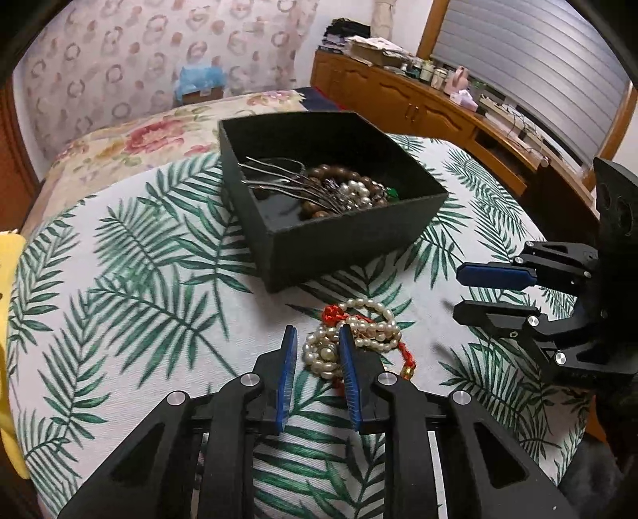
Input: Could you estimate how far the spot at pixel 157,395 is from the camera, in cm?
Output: 10 centimetres
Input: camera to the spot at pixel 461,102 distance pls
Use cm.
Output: 93 centimetres
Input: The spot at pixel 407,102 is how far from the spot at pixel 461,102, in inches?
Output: 13 inches
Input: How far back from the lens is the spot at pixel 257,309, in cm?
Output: 14 centimetres
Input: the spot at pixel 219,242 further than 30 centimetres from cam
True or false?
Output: false
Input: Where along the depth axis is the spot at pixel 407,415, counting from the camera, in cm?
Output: 6 centimetres
